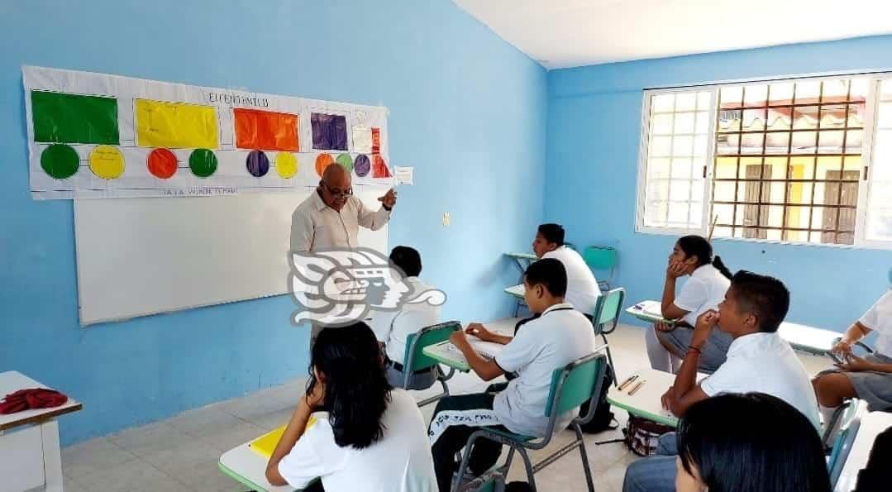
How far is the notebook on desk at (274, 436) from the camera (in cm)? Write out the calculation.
Edges: (252, 450), (316, 418)
Actual size: about 21.0 cm
Size in pixels = sqrt((316 - 252)^2 + (450 - 418)^2) = 72 px
Focal length: about 590 px
Depth = focal length * actual size / size in pixels = 590 * 21.0 / 72 = 172.1 cm
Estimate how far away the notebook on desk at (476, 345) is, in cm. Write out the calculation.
Edges: (446, 343), (502, 349)
Actual size: about 25.5 cm
Size in pixels = sqrt((502 - 446)^2 + (349 - 343)^2) = 56 px
Depth = focal length * actual size / size in pixels = 590 * 25.5 / 56 = 268.7 cm
